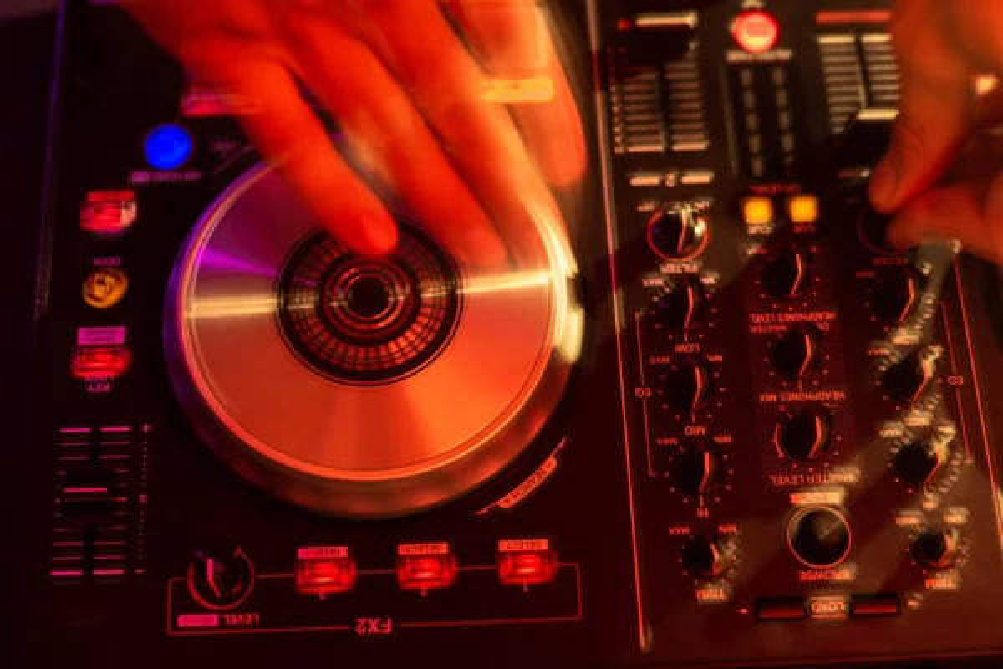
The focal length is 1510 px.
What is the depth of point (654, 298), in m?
0.574
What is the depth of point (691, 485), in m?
0.545
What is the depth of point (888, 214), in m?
0.580
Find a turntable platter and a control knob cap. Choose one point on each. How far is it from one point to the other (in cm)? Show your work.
Turntable platter: at (363, 353), depth ≈ 55.9 cm
Control knob cap: at (221, 579), depth ≈ 53.6 cm
Offset in the image plane ≈ 9.3 cm
Depth offset = 55.9 - 53.6 = 2.3 cm
Distance = sqrt(offset in the image plane^2 + depth offset^2) = sqrt(9.3^2 + 2.3^2) = 9.6 cm
